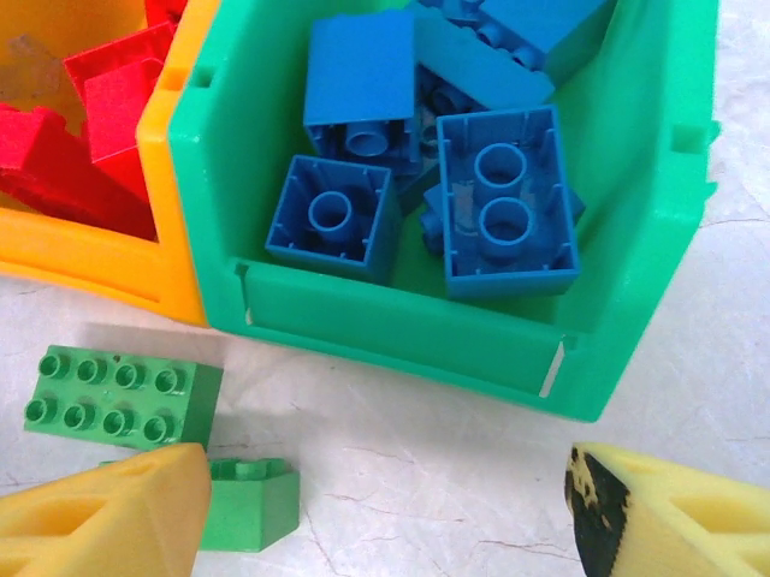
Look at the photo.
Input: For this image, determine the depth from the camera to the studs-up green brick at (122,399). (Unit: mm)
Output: It's roughly 166 millimeters from the lens.
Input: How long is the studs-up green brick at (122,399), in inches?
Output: Roughly 2.6 inches.
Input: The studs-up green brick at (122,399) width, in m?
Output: 0.030 meters or so.
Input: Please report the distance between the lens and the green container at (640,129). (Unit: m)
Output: It's about 0.109 meters away.
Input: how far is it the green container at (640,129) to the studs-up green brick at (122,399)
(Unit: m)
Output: Close to 0.179 meters.
